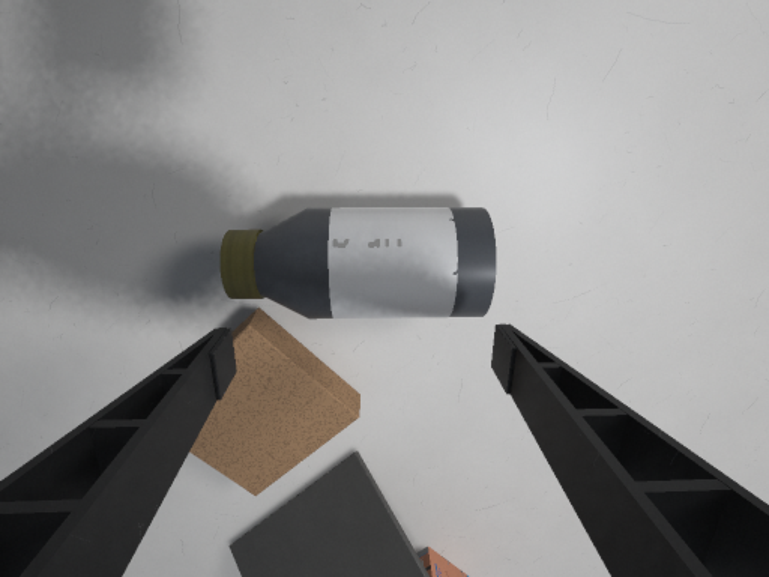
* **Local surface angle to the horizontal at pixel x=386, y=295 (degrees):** 12
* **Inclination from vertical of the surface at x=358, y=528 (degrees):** 50
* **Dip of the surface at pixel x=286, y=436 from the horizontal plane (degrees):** 0
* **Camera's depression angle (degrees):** 67
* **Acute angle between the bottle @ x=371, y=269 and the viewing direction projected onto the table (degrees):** 85
